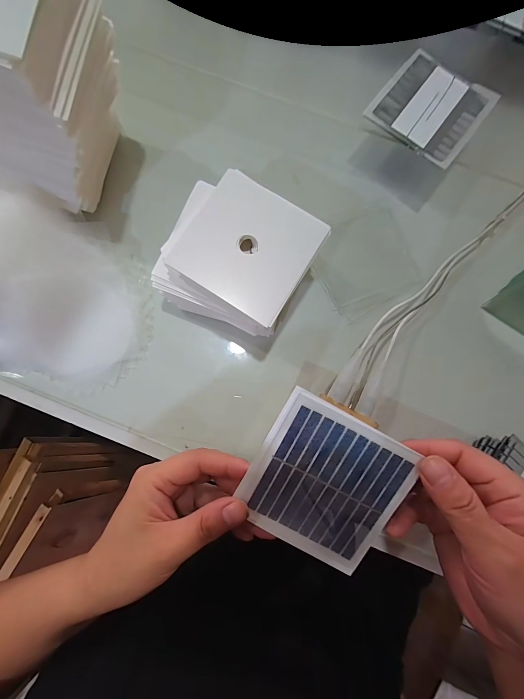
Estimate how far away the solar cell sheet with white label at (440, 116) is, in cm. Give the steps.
Edge pixels: (390, 78), (473, 134)
Physical size ≈ 9.2 cm
Apparent size = √((473 - 390)² + (134 - 78)²) = 100 px
Focal length ≈ 300 px
Distance = focal length · physical size / apparent size = 300 · 9.2 / 100 = 27.6 cm
